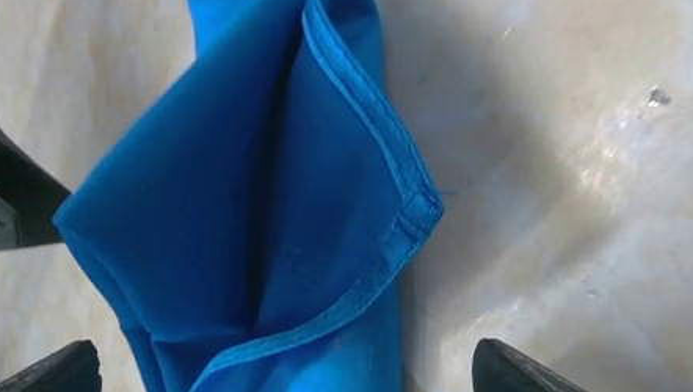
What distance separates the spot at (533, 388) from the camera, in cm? About 11.4 cm.
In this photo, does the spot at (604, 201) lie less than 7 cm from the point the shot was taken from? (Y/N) N
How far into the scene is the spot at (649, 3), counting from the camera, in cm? That's 14.7 cm.
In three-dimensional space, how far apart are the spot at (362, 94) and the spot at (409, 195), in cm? Just about 2.6 cm.
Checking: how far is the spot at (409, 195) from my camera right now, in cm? It's 15.2 cm away.
